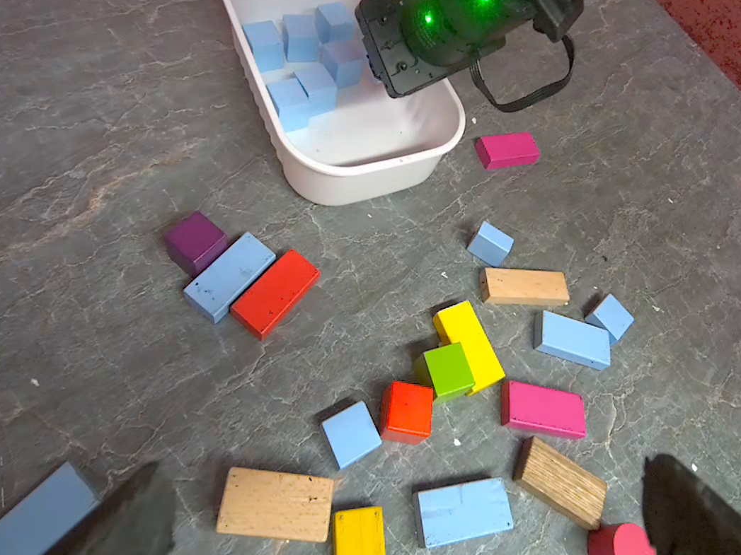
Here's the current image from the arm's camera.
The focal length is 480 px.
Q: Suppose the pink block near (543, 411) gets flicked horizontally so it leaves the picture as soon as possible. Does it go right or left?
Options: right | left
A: right
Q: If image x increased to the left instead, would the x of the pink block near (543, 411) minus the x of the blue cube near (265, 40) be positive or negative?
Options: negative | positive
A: negative
